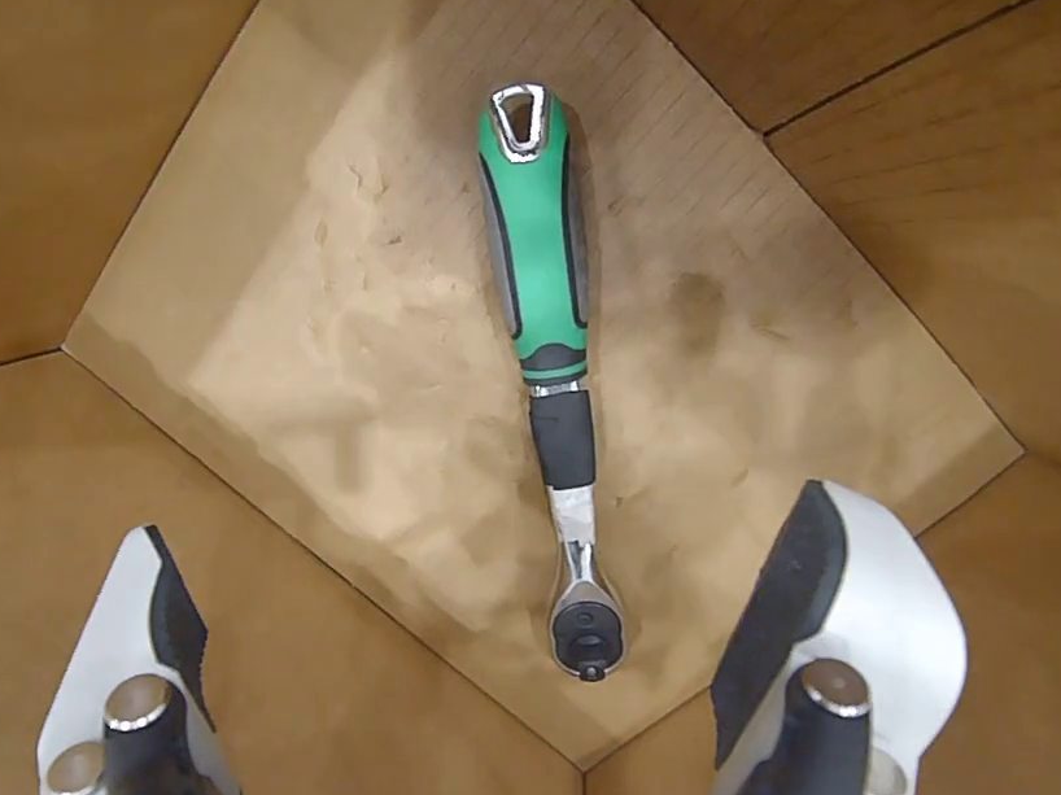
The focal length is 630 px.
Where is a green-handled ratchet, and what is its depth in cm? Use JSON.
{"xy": [535, 214], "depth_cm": 18.1}
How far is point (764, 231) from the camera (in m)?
0.20
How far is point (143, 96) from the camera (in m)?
0.18
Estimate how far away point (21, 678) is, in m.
0.15
